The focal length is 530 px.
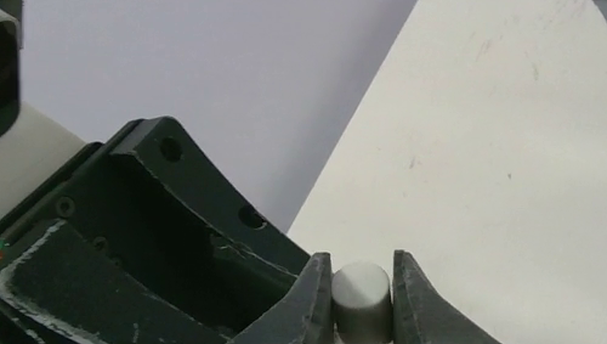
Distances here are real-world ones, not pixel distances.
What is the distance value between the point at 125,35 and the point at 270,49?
176mm

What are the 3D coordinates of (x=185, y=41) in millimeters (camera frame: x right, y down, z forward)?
(-139, -155, 662)

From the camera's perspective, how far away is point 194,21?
663 mm

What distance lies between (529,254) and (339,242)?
25.2cm

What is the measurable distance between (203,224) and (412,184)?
44.3cm

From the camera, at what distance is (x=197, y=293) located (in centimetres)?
17.7

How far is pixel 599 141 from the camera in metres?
0.424

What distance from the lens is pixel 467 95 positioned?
0.578m

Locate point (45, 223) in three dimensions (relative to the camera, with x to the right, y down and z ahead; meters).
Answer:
(-0.063, 0.013, 0.138)

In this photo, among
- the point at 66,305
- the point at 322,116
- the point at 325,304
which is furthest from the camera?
the point at 322,116

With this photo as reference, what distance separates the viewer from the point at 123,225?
163 millimetres

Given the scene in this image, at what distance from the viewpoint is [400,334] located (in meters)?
0.092

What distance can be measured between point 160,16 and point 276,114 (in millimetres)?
187

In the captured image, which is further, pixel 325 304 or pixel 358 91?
pixel 358 91

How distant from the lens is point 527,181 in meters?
0.461

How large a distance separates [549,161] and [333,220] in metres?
0.284

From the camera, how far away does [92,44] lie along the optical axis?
621mm

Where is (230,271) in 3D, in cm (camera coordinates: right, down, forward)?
(-2.3, 3.2, 16.8)

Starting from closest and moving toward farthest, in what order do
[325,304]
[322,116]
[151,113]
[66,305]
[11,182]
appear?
[325,304] → [66,305] → [11,182] → [151,113] → [322,116]

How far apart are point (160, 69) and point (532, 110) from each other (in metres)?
0.428

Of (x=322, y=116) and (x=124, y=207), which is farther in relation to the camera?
(x=322, y=116)

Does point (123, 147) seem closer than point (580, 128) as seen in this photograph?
Yes

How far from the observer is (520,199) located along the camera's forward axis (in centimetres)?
45.8
